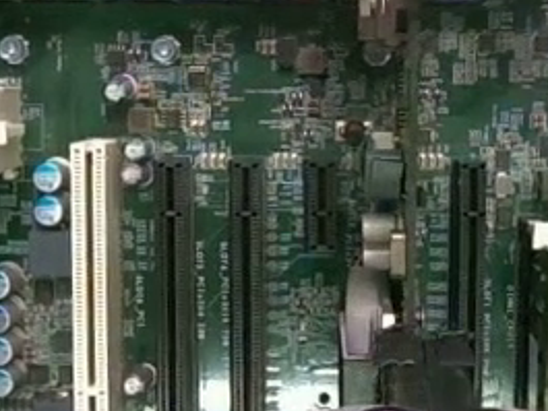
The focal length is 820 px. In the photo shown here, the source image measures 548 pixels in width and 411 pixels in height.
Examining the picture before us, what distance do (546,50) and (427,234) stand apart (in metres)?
0.06

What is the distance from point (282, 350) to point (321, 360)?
0.46 inches

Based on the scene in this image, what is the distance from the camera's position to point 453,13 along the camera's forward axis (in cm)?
22.0

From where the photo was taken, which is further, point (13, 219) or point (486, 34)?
point (13, 219)

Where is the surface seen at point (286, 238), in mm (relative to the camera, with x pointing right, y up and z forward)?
(4, -9, 234)

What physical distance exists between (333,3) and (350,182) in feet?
0.17

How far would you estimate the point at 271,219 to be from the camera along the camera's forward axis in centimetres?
23.4

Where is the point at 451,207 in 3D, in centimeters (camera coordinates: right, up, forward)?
(5.0, -0.1, 22.6)

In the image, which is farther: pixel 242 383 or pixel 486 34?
pixel 242 383

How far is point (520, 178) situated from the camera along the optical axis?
22.5cm

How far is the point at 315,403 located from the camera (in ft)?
0.79

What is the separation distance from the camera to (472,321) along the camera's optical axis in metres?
0.23

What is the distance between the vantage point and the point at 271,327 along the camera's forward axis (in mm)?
238

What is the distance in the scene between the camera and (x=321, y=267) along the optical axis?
235 mm

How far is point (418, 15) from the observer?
0.22 m

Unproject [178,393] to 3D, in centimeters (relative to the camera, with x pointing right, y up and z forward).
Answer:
(-2.6, -5.2, 24.1)

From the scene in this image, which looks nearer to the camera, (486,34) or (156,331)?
(486,34)

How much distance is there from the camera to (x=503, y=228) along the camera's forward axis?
228mm

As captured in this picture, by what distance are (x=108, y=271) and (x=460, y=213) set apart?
3.82 inches

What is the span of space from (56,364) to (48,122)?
0.225ft
